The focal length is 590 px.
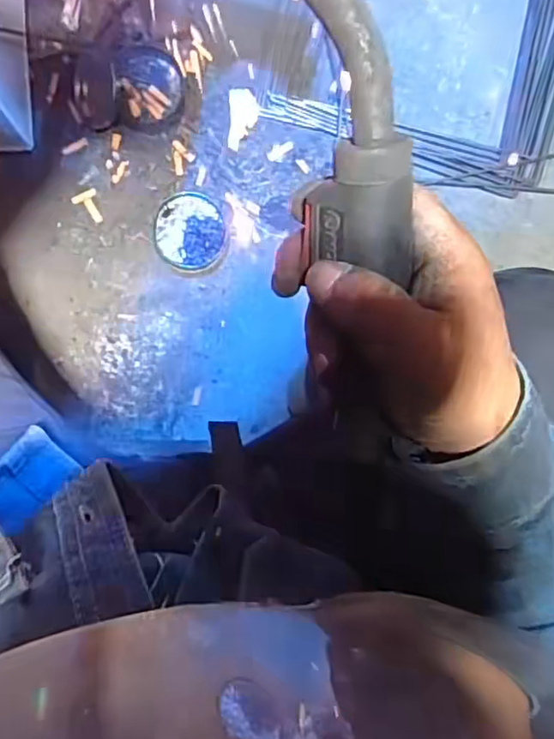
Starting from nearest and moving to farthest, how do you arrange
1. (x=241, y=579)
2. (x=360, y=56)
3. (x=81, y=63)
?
(x=360, y=56) → (x=241, y=579) → (x=81, y=63)

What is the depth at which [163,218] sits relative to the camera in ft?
2.48

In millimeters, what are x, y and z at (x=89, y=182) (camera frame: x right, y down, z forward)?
(-246, -246, 771)

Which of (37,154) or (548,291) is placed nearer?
(548,291)

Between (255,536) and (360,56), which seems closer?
(360,56)

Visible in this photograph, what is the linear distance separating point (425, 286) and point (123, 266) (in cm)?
62.9

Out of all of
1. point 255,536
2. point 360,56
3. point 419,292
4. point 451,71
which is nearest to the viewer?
point 360,56

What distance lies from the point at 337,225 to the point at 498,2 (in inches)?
31.91

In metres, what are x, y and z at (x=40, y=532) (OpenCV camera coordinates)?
(-0.110, 0.076, 0.275)

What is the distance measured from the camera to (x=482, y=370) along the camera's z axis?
0.726 ft

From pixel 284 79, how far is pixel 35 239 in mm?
393

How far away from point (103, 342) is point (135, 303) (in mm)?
68

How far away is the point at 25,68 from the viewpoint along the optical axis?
72.2 cm

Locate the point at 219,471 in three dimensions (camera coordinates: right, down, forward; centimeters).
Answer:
(-4.2, 7.6, 43.6)

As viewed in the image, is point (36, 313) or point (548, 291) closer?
point (548, 291)

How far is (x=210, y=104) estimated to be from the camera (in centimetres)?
77.7

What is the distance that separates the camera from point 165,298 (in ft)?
2.62

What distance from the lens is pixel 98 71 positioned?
739 mm

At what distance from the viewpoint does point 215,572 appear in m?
0.29

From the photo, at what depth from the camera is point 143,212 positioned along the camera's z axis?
784 mm

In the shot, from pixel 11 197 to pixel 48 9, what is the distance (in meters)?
0.24

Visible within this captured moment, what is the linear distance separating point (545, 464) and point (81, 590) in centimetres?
20.9

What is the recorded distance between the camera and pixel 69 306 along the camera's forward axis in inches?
30.81
